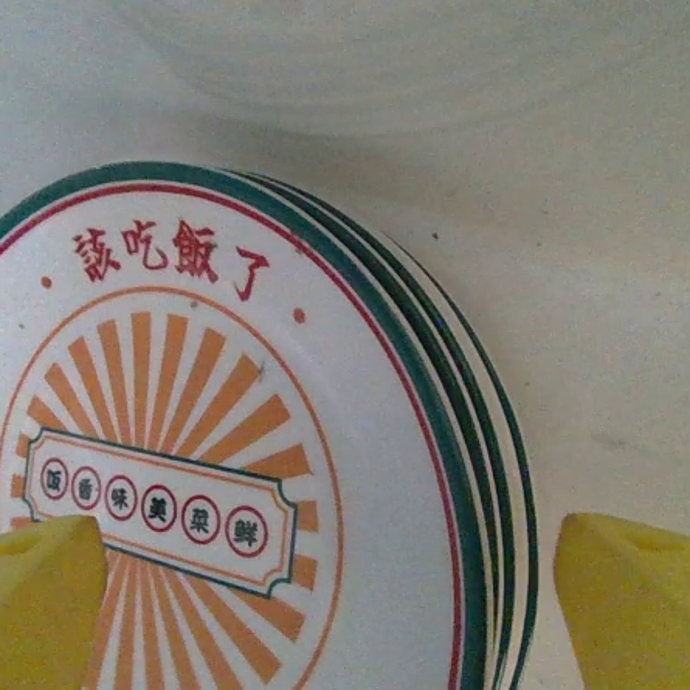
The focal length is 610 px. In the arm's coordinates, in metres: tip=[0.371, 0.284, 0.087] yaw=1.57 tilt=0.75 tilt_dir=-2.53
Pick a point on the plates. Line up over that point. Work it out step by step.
Plates: pixel (165, 411)
Where the gripper would land: (392, 522)
Gap right in the picture ≈ -0.059 m
Gap up in the picture ≈ 0.021 m
Picture right, in the arm's axes = (cos(yaw), sin(yaw)) = (cos(1.57), sin(1.57)) = (0.001, 1.000)
Picture up, in the arm's axes = (-sin(yaw), cos(yaw)) = (-1.000, 0.001)
Move = gap right × picture right + gap up × picture up = -0.059 × (0.001, 1.000) + 0.021 × (-1.000, 0.001) = (-0.021, -0.059) m
New position = tip + move = (0.371, 0.284) + (-0.021, -0.059) = (0.350, 0.225) m
Length of the move = √((-0.021)² + (-0.059)²) = 0.063 m
Lined up to begin with (within 0.02 m)? 0.063 ≥ 0.02, so no
